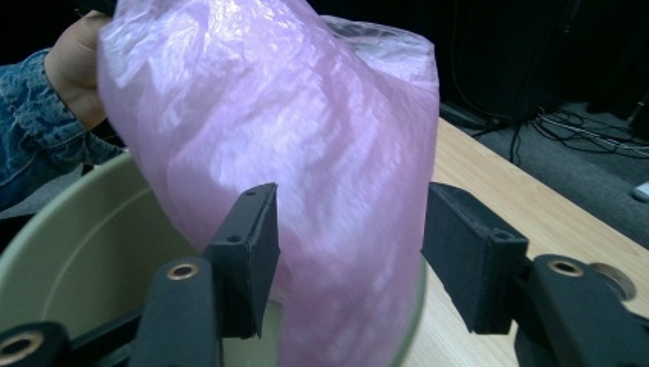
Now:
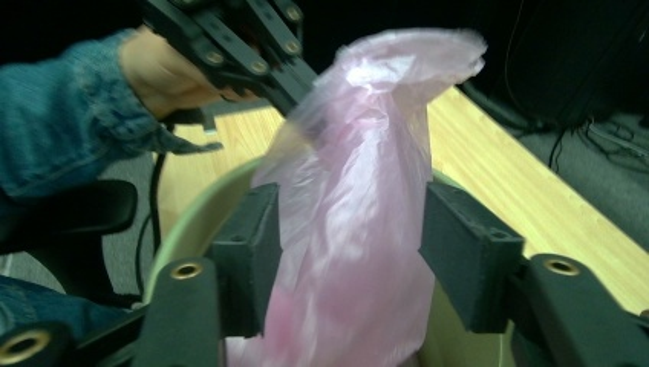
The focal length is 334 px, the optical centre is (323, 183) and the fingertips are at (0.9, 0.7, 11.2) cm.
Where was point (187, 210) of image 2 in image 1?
[48, 206]
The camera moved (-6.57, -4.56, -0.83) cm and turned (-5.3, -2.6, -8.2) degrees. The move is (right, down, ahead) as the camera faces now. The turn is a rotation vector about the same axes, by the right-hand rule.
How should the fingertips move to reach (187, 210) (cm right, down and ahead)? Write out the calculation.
In image 1: (48, 206)
Lens distortion: small
With the camera's turn undone = (48, 206) rotated by (5.3, 2.6, 8.2) degrees = (73, 138)
Parallax in x = 73 − 187 = -114 px
Pixels from centre = 73 − 323 = -250 px
Depth = (focal length × move right − pixels from centre × move ahead) ÷ parallax = (334 × (-6.57) − (-250) × (-0.83)) ÷ (-114) = (-2194.38 − 207.5) ÷ (-114) = -2401.88 ÷ (-114) = 21.1 cm
Right of the camera = (x − centre x) × depth ÷ focal length = (187 − 323) × 21.1 ÷ 334 = -8.6 cm
Down from the camera = (y − centre y) × depth ÷ focal length = (210 − 183) × 21.1 ÷ 334 = 1.7 cm
From the fingertips = (right, down, depth) − fingertips = (-8.6, 1.7, 21.1) − (0.9, 0.7, 11.2) = (-9.5, 1.0, 9.9) cm
If I closed now, would that point be between the fingertips? no
